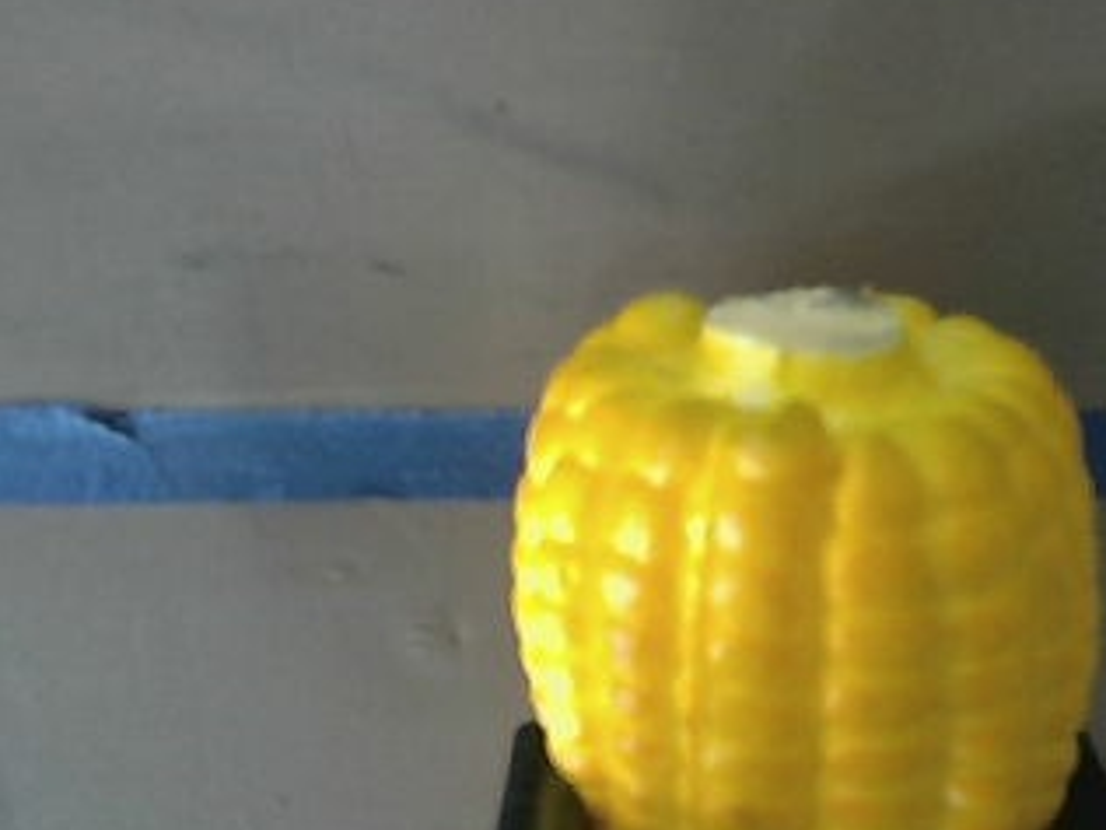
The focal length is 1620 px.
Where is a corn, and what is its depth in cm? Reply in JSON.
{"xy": [810, 607], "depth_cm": 12.0}
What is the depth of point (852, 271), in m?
0.160
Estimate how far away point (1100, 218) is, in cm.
16.1
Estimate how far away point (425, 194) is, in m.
0.155
